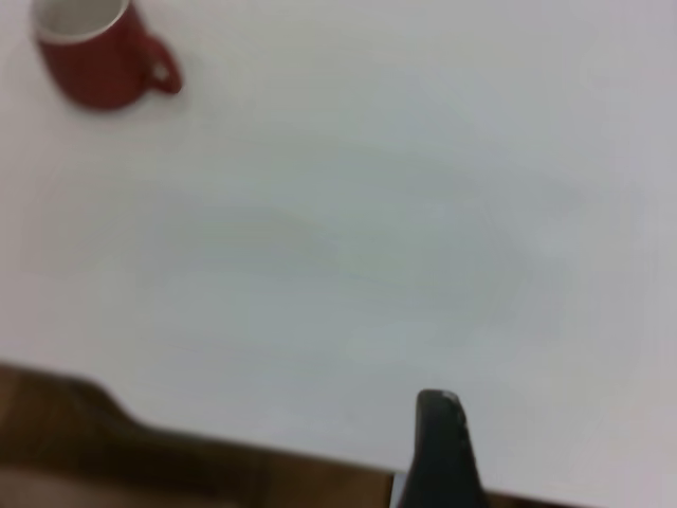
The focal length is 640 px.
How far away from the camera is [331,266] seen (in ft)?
1.697

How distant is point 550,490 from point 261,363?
223 mm

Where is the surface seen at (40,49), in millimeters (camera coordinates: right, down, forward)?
(-230, -166, 513)

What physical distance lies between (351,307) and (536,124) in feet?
0.773

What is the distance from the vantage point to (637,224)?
0.530m

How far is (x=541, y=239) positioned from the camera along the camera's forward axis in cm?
52.5

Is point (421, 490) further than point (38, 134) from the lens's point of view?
No

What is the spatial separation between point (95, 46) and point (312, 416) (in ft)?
1.076

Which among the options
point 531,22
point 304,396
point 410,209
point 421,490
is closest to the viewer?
point 421,490

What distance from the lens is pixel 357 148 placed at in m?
0.560

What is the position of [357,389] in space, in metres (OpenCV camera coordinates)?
(0.018, 0.097, 0.478)

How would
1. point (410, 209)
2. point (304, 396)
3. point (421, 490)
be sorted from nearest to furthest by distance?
1. point (421, 490)
2. point (304, 396)
3. point (410, 209)

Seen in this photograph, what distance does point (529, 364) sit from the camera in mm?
485

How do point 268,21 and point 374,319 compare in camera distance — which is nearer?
point 374,319

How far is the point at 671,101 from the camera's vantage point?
57.6 centimetres

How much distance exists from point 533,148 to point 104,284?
1.231 ft

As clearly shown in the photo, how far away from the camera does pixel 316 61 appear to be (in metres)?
0.596

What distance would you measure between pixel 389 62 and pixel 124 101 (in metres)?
0.240

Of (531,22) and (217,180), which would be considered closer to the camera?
(217,180)

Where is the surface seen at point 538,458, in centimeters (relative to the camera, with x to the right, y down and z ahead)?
(14.6, 14.1, 45.9)

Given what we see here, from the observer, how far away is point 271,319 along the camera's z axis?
1.640 ft

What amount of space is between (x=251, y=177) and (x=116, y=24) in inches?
6.10

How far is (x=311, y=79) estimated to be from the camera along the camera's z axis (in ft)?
1.930
